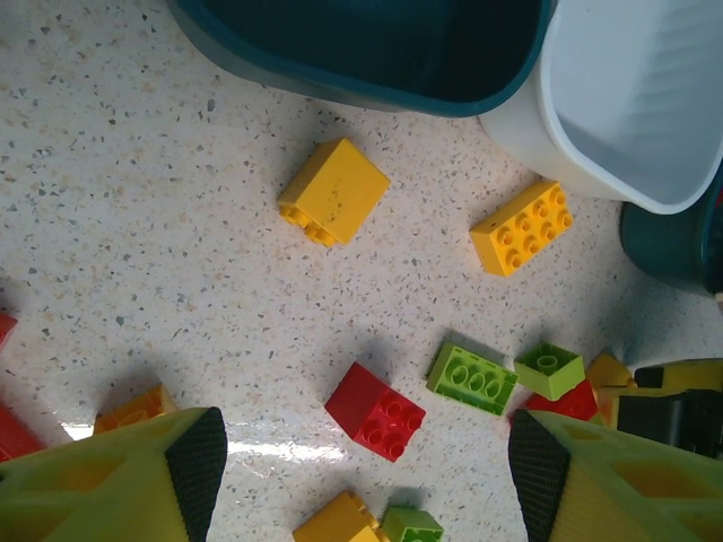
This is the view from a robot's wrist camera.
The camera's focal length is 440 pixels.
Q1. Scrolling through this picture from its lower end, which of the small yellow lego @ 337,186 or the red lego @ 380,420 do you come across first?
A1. The red lego

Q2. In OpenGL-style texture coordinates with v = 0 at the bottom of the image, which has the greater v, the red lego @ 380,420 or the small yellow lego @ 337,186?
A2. The small yellow lego

